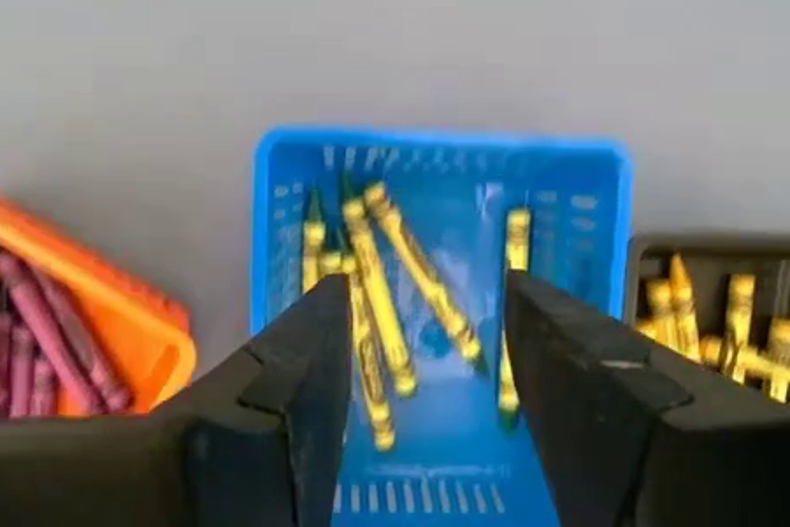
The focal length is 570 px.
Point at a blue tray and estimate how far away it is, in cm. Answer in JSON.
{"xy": [457, 475], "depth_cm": 23.4}
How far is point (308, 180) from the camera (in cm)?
21.0
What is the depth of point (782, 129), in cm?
23.3
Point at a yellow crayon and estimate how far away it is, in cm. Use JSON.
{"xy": [450, 317], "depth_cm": 22.2}
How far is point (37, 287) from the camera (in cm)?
21.0
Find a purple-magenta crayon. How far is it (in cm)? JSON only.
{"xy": [25, 290], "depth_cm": 20.5}
